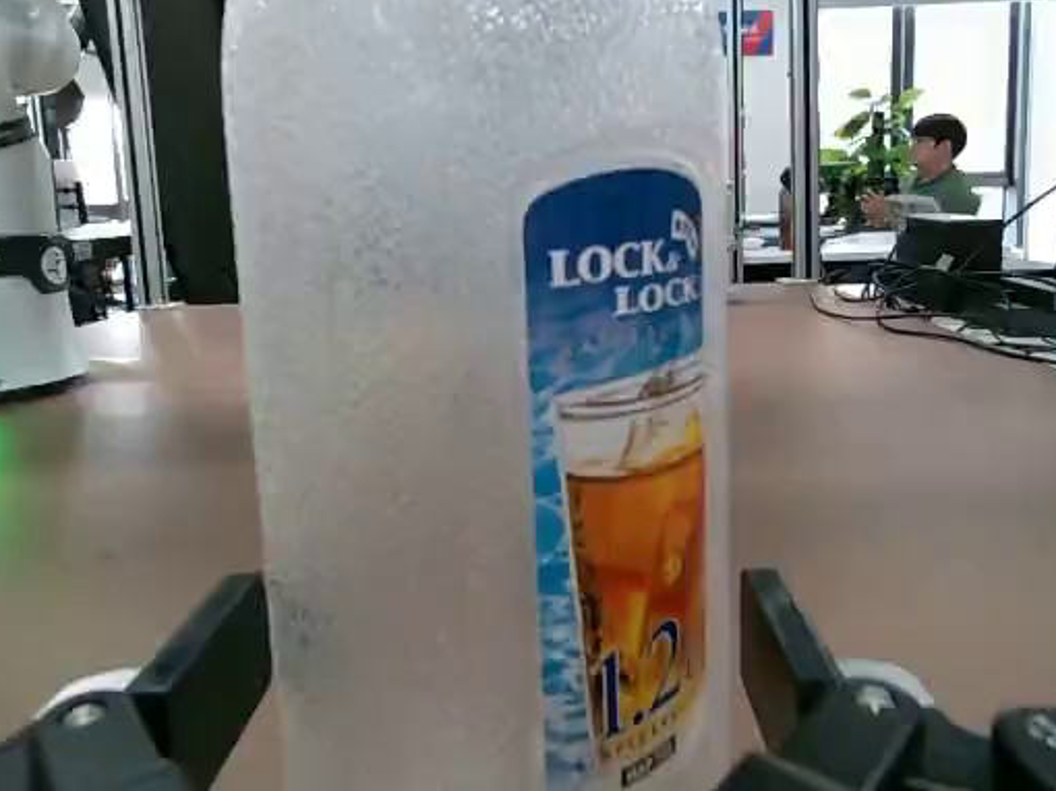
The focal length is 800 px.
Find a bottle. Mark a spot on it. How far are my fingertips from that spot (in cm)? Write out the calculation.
Where the fingertips would meet: at (511, 578), depth ~ 15.6 cm
Bottle: at (477, 61), depth ~ 10.9 cm
Forward = object depth - fingertip depth = 10.9 - 15.6 = -4.7 cm
Right of the fingertips ~ -0.2 cm
Down from the fingertips ~ -8.7 cm
Distance = sqrt(forward**2 + right**2 + down**2) = sqrt((-4.7)**2 + (-0.2)**2 + (-8.7)**2) = 9.9 cm
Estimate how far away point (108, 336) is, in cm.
107.1
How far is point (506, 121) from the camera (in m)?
0.11
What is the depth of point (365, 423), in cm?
11.8
